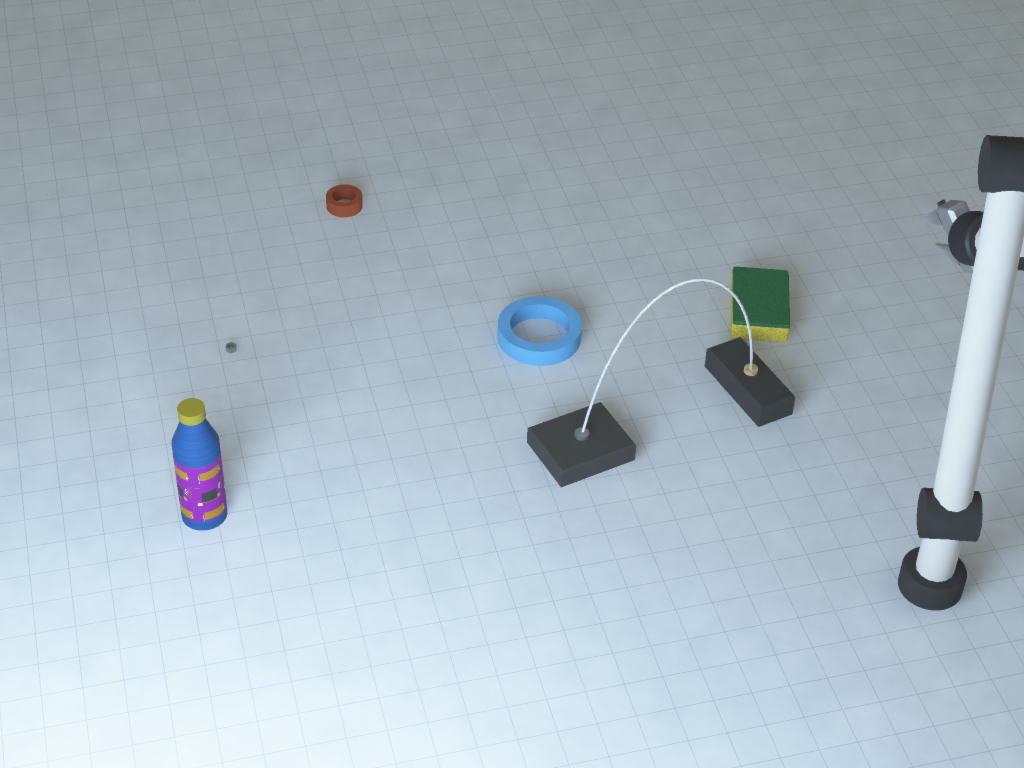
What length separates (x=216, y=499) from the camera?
83.22 inches

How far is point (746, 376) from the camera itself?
2.30m

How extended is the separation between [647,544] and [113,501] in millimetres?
619

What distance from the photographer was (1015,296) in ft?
8.13

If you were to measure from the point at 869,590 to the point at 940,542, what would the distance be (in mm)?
115

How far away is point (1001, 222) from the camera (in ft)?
5.99

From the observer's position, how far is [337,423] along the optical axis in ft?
7.45

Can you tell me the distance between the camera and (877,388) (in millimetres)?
2340

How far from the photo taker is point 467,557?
2.12m

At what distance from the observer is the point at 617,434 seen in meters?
2.23

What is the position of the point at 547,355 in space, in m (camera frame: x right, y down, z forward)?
(0.044, -0.036, 2.344)

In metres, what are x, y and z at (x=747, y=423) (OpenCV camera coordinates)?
(0.288, 0.048, 2.288)

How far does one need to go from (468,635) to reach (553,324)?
526 mm

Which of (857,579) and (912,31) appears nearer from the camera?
(857,579)

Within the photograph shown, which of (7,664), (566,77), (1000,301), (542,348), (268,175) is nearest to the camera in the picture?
(1000,301)

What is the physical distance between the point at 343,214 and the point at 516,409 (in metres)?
0.44

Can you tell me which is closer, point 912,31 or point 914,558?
point 914,558

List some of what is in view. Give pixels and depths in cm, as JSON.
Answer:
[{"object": "sponge", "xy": [760, 303], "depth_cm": 240.9}, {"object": "bottle", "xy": [198, 468], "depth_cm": 206.8}]
